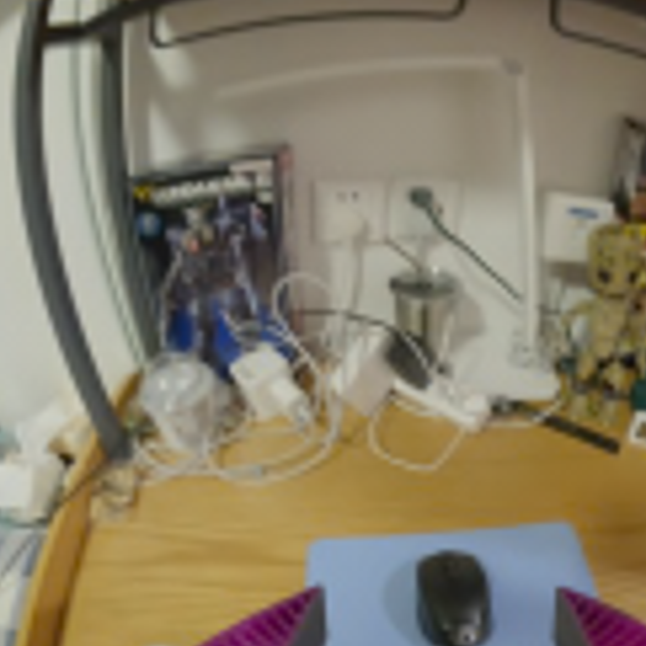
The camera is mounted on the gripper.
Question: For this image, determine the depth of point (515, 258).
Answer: Approx. 60.3 centimeters

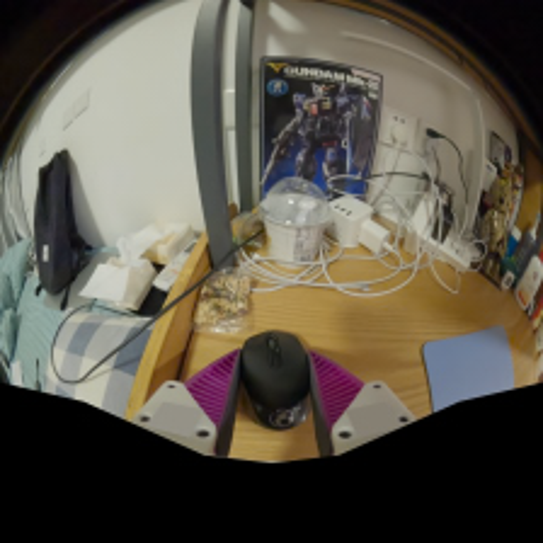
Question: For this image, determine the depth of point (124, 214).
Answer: Approx. 51.0 centimeters

